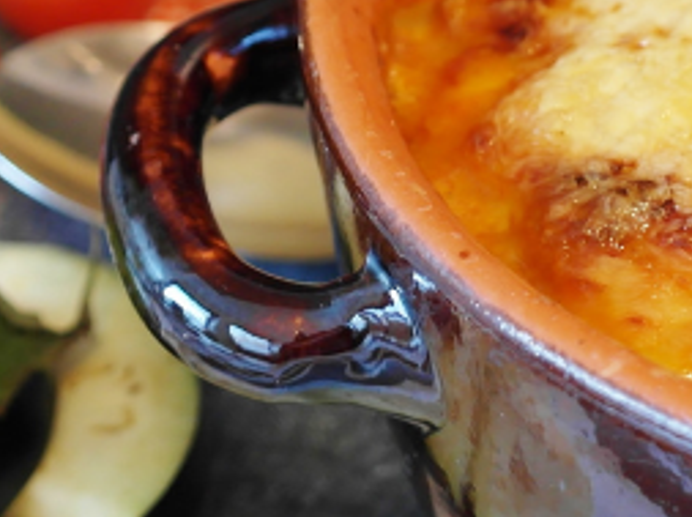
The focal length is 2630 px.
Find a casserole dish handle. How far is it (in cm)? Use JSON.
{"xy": [198, 255], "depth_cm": 32.1}
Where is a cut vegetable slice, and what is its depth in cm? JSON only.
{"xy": [97, 406], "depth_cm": 39.2}
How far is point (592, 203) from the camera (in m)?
0.332
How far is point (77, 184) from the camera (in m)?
0.432
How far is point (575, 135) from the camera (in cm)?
33.9
